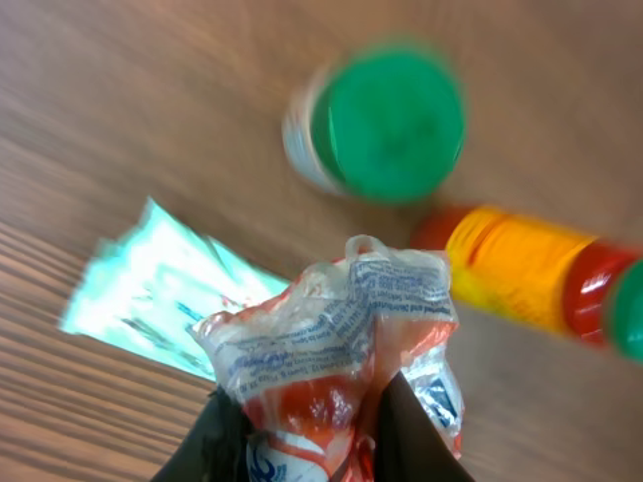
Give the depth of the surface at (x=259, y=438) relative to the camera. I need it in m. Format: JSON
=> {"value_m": 0.07}
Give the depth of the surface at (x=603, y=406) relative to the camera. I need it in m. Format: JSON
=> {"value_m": 0.38}
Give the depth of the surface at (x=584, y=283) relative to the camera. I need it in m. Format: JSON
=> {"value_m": 0.18}
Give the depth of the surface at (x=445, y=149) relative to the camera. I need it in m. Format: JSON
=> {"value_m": 0.19}
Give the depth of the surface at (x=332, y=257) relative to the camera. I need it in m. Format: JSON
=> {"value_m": 0.28}
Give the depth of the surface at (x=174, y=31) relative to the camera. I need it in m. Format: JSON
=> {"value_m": 0.23}
